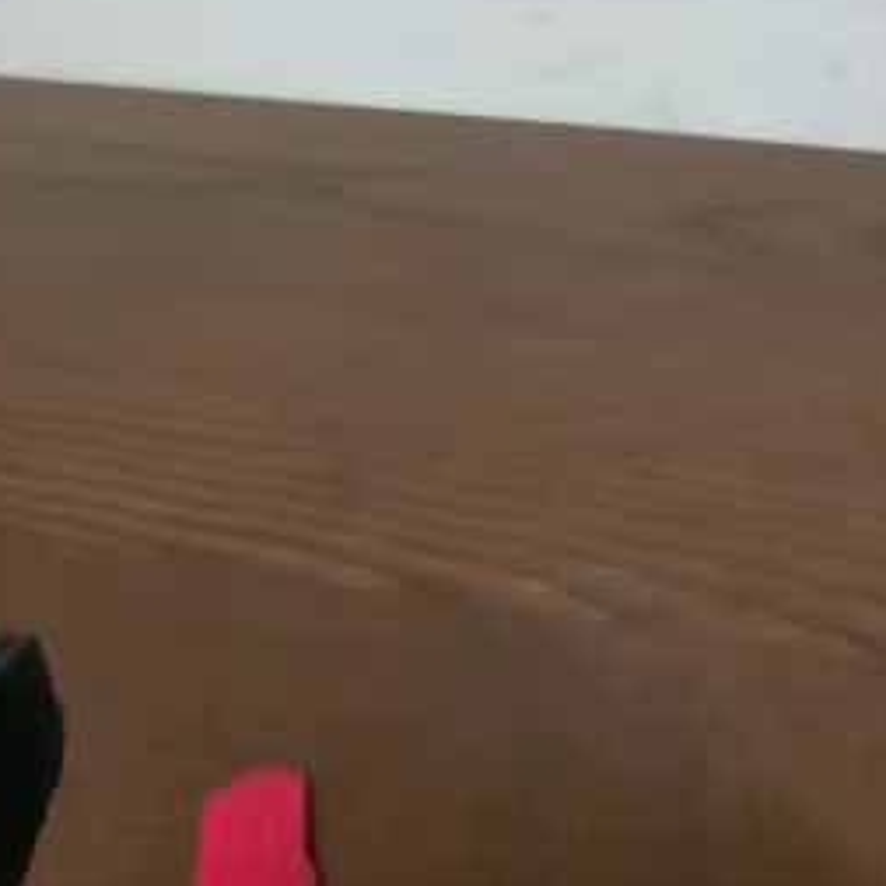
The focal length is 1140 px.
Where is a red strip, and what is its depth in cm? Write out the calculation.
Location: (253, 863)
Edge pixels: (201, 847), (309, 847)
Size in pixels = 309 - 201 = 108 px
True size ≈ 2.4 cm
Distance = focal length × true size / size in pixels = 1140 × 2.4 / 108 = 25.3 cm
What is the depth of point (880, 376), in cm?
43.1
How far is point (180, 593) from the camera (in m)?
0.329
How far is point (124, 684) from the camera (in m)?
0.301
